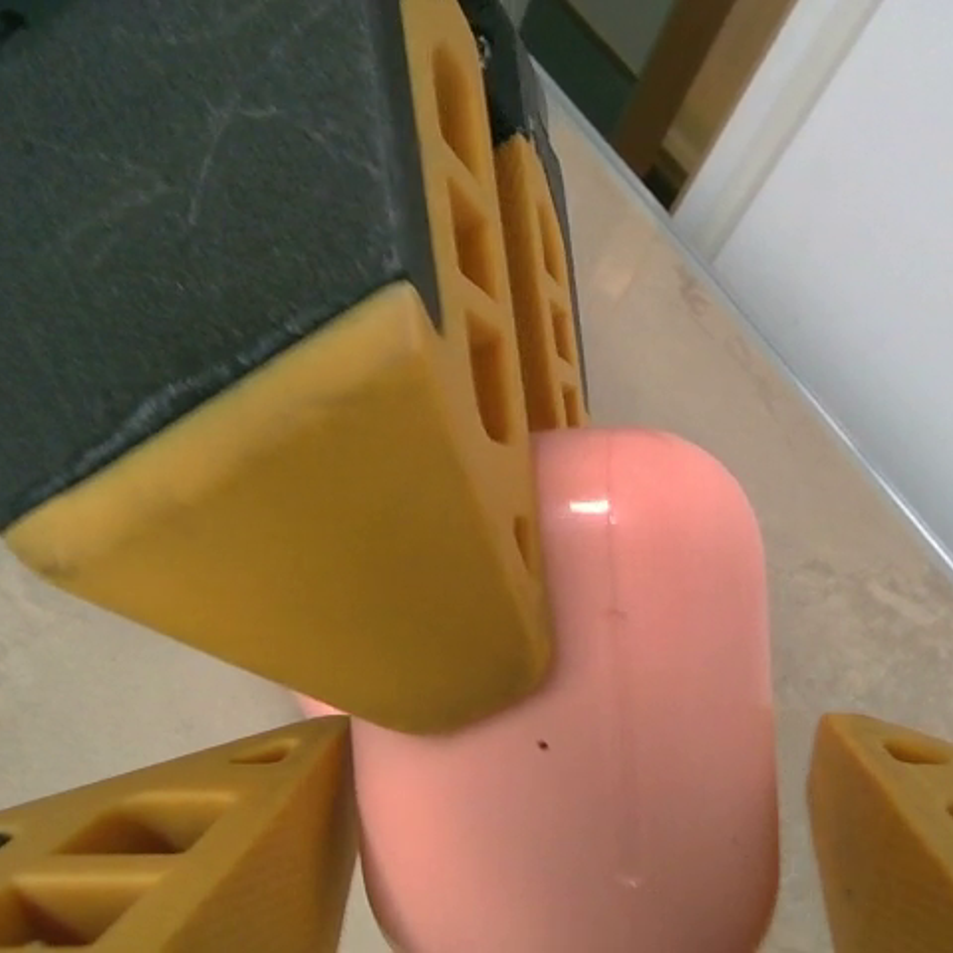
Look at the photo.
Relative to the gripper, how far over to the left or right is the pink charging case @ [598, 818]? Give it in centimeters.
Right by 0.1 cm.
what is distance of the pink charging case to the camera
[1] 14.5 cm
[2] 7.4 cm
[2]
